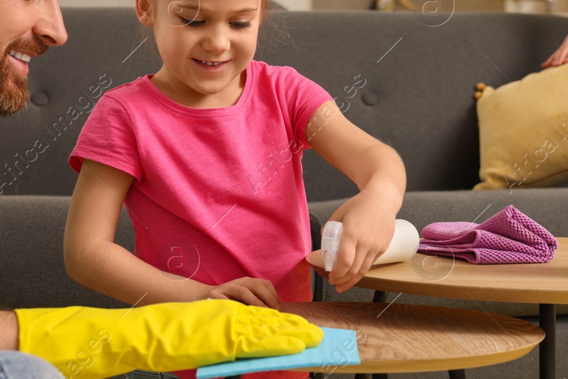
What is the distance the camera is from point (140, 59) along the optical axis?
6.58 feet

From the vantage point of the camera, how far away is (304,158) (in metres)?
2.01

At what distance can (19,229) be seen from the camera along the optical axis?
1459 mm

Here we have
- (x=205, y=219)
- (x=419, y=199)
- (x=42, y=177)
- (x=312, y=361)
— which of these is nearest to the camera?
(x=312, y=361)

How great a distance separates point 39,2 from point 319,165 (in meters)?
1.14

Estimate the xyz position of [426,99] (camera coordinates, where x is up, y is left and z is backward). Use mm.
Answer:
(206, -327, -2141)

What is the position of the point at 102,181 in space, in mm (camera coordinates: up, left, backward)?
(9, 195, -1019)

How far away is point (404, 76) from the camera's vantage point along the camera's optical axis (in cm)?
214

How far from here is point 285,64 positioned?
205cm

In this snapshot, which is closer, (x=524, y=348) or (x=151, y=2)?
(x=524, y=348)

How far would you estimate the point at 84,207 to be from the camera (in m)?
0.99

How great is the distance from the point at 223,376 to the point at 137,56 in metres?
1.41

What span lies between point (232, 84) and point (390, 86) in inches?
42.6

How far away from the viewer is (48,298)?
1.45 meters

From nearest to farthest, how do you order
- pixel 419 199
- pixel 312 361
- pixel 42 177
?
pixel 312 361 < pixel 419 199 < pixel 42 177

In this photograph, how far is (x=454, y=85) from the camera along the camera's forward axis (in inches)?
85.0

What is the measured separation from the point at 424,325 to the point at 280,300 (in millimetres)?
241

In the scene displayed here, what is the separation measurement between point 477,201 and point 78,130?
2.78 ft

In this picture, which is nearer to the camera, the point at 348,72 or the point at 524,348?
the point at 524,348

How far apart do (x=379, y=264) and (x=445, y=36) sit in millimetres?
1286

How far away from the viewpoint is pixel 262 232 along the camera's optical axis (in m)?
1.07

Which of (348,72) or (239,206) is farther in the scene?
(348,72)

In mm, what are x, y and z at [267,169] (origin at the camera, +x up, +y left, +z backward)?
(23, 19, -1083)
